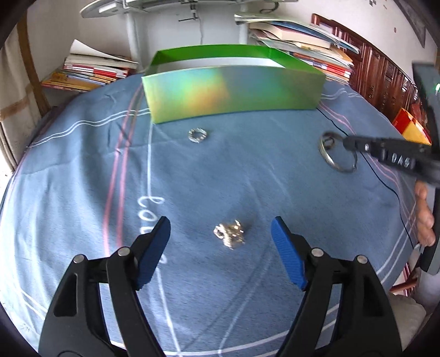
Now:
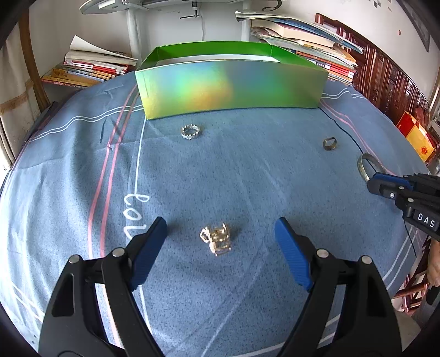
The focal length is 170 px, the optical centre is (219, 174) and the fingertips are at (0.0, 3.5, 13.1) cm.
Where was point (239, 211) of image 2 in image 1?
[249, 209]
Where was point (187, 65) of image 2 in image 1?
[192, 71]
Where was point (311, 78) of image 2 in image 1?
[310, 82]
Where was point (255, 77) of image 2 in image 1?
[256, 82]
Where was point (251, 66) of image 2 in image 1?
[253, 71]
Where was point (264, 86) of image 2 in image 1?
[266, 90]
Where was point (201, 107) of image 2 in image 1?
[206, 111]
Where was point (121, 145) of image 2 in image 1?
[130, 149]
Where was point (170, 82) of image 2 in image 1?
[176, 87]
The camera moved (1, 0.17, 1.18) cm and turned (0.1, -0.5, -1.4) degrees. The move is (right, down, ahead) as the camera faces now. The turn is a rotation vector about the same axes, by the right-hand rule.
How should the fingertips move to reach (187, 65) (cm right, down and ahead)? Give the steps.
Match in image 1: (192, 71)
Lens distortion: too large to triangulate
Estimated depth ≈ 15.9 cm
Right of the camera ≈ -3.6 cm
Down from the camera ≈ -12.3 cm
From the fingertips = (right, down, depth) - fingertips = (-3.6, -12.3, 15.9) - (0.0, 3.5, 13.1) = (-3.6, -15.8, 2.8) cm
Between the fingers? no
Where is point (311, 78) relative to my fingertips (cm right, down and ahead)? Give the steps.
Match in image 1: (310, 82)
Lens distortion: too large to triangulate
Estimated depth ≈ 19.5 cm
Right of the camera ≈ 13.7 cm
Down from the camera ≈ -14.2 cm
From the fingertips = (right, down, depth) - fingertips = (13.7, -14.2, 19.5) - (0.0, 3.5, 13.1) = (13.7, -17.7, 6.4) cm
Between the fingers? no
